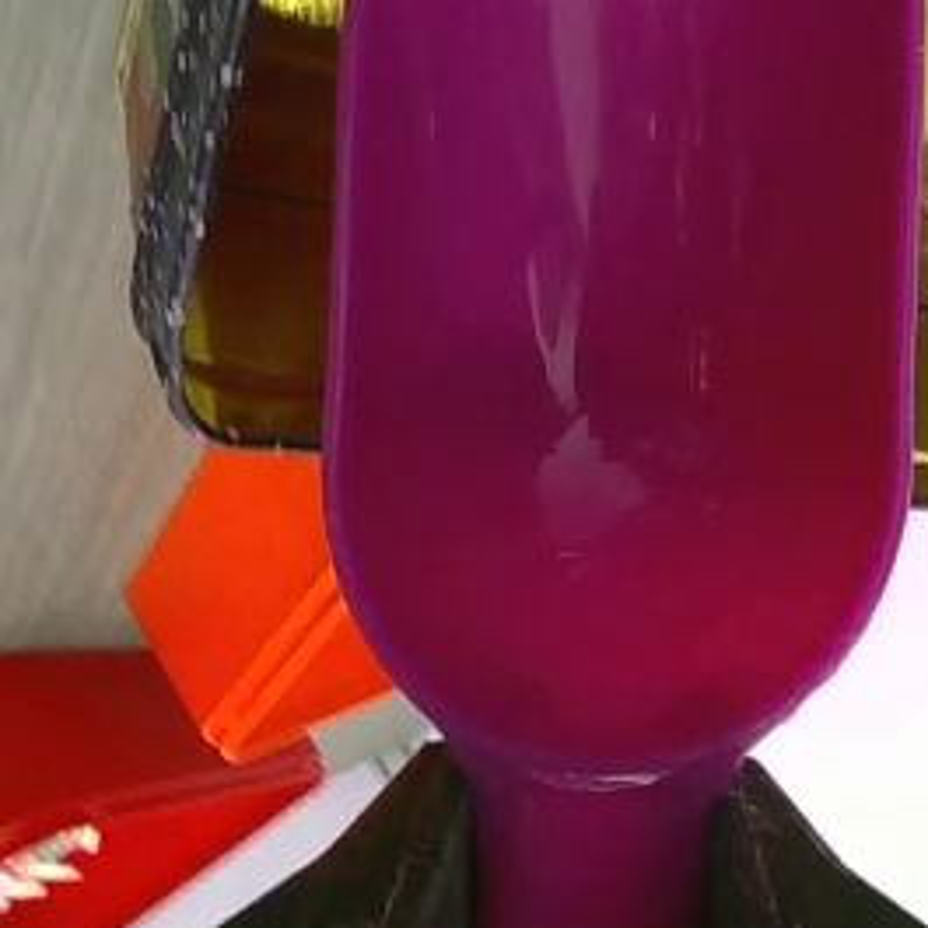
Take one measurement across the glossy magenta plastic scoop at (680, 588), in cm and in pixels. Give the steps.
Actual size ≈ 4.6 cm
Endpoints: (343, 575), (878, 596)
Apparent size = √((878 − 343)² + (596 − 575)²) = 535 px
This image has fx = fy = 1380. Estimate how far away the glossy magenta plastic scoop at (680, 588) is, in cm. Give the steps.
Depth = focal length × actual size ÷ apparent size = 1380 × 4.6 ÷ 535 = 11.9 cm
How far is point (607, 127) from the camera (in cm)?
11.6
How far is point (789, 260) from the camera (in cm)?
11.9
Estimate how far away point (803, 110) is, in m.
0.12
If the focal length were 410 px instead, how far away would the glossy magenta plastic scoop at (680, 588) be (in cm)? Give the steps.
Depth = focal length × actual size ÷ apparent size = 410 × 4.6 ÷ 535 = 3.5 cm
